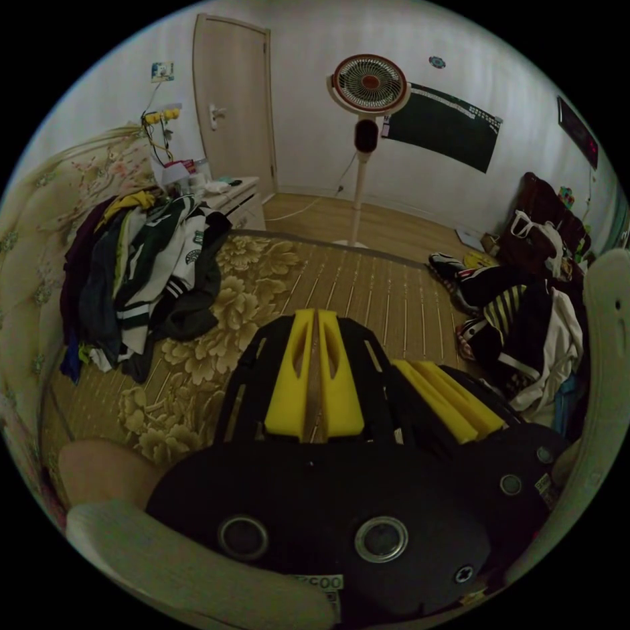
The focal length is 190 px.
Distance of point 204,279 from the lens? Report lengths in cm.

About 70.4 cm.

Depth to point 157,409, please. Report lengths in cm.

About 43.2 cm.

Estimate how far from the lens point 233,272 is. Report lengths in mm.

About 778 mm.

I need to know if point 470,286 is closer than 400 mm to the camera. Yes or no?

No.

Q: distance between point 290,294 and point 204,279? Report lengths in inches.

About 14.7 in.

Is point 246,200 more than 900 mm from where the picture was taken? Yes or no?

Yes.

